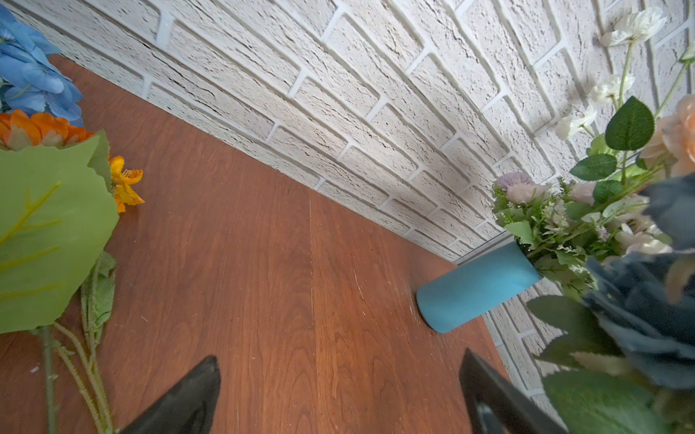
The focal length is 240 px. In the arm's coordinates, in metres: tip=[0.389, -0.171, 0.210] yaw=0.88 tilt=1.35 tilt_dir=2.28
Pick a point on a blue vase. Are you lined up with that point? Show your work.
Blue vase: at (493, 277)
Where the gripper would land, going straight down: below the image
Error right in the image ≈ 0.366 m
Error up in the image ≈ 0.220 m
Image right, in the arm's axes = (cos(yaw), sin(yaw)) = (cos(0.88), sin(0.88)) = (0.637, 0.771)
Image up, in the arm's axes = (-sin(yaw), cos(yaw)) = (-0.771, 0.637)
Move = error right * image right + error up * image up = 0.366 * (0.637, 0.771) + 0.220 * (-0.771, 0.637) = (0.064, 0.422) m
Goal = tip + move = (0.389, -0.171) + (0.064, 0.422) = (0.453, 0.251) m
Distance to move = sqrt(0.064^2 + 0.422^2) = 0.427 m
Lined up (within 0.02 m)? 0.427 >= 0.02, so no
